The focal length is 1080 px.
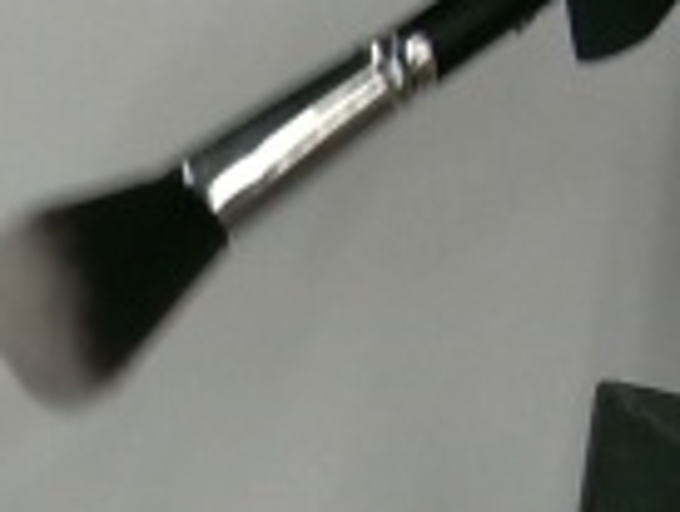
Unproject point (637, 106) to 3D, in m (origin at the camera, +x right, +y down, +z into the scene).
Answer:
(0.091, -0.046, 0.369)

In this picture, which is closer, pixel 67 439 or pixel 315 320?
pixel 67 439

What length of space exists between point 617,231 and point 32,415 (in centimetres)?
17.5

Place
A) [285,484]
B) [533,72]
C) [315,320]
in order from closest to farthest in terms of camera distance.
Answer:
[285,484]
[315,320]
[533,72]

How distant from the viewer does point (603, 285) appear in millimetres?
316

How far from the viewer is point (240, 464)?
0.270m

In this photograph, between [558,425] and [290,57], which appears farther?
[290,57]

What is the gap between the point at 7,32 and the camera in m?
0.394

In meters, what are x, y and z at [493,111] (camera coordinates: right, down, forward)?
(0.047, -0.045, 0.366)

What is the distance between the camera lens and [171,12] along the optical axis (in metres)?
0.402

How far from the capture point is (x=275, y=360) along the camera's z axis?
0.293m

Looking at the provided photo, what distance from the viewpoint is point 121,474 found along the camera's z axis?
0.265 meters

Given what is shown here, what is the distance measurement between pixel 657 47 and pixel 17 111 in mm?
215

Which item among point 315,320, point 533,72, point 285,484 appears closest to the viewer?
point 285,484

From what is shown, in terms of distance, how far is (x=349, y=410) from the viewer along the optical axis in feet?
0.928

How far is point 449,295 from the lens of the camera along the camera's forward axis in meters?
0.311

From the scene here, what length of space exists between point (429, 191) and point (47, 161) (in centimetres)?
12.2

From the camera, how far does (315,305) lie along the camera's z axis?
30.7 centimetres

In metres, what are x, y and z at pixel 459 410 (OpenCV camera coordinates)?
(0.030, 0.040, 0.284)

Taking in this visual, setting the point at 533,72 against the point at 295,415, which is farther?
the point at 533,72

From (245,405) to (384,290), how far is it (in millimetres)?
56

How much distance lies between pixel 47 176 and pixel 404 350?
130 mm

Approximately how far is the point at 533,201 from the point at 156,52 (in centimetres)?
14.2
